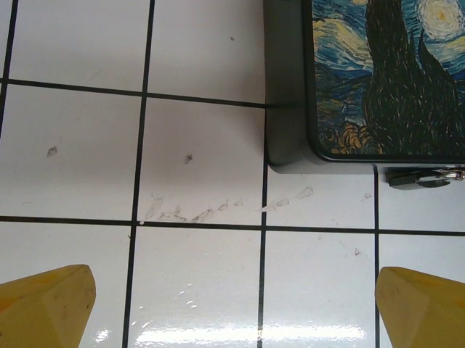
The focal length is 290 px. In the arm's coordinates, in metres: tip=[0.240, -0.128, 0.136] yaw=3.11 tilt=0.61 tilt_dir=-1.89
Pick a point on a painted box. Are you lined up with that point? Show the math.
Painted box: pixel (378, 72)
Going straight down, the gripper lands at: (201, 239)
Offset right in the image ~ 0.091 m
Offset up in the image ~ 0.100 m
Image right, in the arm's axes = (cos(yaw), sin(yaw)) = (cos(3.11), sin(3.11)) = (-1.000, 0.032)
Image up, in the arm's axes = (-sin(yaw), cos(yaw)) = (-0.032, -1.000)
Move = offset right * image right + offset up * image up = 0.091 * (-1.000, 0.032) + 0.100 * (-0.032, -1.000) = (-0.094, -0.097) m
Target = tip + move = (0.240, -0.128) + (-0.094, -0.097) = (0.146, -0.225) m
Length of the move = sqrt((-0.094)**2 + (-0.097)**2) = 0.135 m
Lined up (within 0.02 m)? 0.135 >= 0.02, so no
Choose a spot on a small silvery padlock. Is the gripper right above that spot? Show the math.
Small silvery padlock: pixel (425, 176)
Going straight down, the gripper lands at: (201, 239)
Offset right in the image ~ 0.160 m
Offset up in the image ~ 0.047 m
Image right, in the arm's axes = (cos(yaw), sin(yaw)) = (cos(3.11), sin(3.11)) = (-1.000, 0.032)
Image up, in the arm's axes = (-sin(yaw), cos(yaw)) = (-0.032, -1.000)
Move = offset right * image right + offset up * image up = 0.160 * (-1.000, 0.032) + 0.047 * (-0.032, -1.000) = (-0.162, -0.042) m
Target = tip + move = (0.240, -0.128) + (-0.162, -0.042) = (0.078, -0.170) m
Length of the move = sqrt((-0.162)**2 + (-0.042)**2) = 0.167 m
Lined up (within 0.02 m)? 0.167 >= 0.02, so no
